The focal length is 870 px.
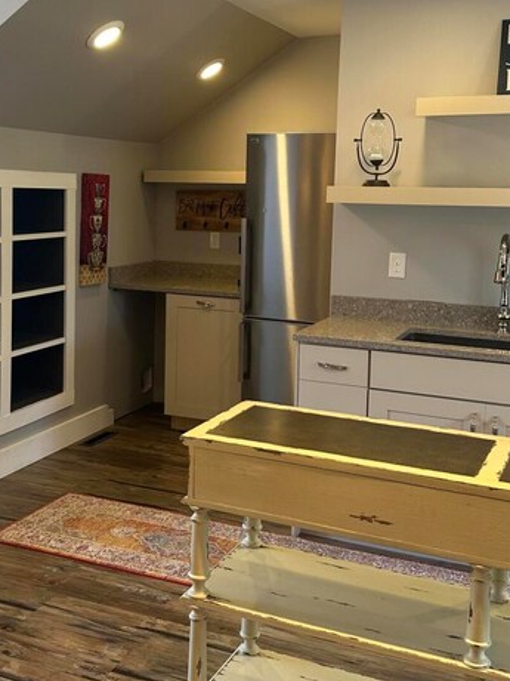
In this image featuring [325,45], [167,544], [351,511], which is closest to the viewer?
[351,511]

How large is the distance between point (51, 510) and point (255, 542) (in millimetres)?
1648

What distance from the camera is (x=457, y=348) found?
3.48 meters

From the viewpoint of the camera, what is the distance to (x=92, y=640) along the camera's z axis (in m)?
2.91

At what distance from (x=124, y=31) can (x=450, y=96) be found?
5.00 ft

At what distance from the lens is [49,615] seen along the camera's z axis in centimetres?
306

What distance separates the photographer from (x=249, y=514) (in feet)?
7.13

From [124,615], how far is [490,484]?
63.8 inches

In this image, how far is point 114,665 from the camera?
2777 mm

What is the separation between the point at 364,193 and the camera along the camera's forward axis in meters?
3.92

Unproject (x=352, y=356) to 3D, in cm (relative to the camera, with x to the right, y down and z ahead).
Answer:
(40, 6, 362)

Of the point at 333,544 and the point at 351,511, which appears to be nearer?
the point at 351,511

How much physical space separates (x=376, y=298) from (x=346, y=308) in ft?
0.49

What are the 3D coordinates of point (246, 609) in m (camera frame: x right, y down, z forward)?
(-0.03, 0.68, 2.28)

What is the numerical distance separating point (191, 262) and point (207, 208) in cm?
39

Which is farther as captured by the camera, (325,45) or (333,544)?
(325,45)

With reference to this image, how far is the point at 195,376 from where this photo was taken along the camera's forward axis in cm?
531

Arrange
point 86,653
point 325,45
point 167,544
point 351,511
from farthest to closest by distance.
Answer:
point 325,45 > point 167,544 > point 86,653 > point 351,511

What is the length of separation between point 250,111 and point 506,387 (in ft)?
9.22

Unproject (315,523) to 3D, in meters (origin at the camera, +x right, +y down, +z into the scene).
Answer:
(0.14, 0.43, 2.12)

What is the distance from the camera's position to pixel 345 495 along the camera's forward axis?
2088 millimetres

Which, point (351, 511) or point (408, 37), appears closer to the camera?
point (351, 511)

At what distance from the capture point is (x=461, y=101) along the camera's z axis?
3.71 m
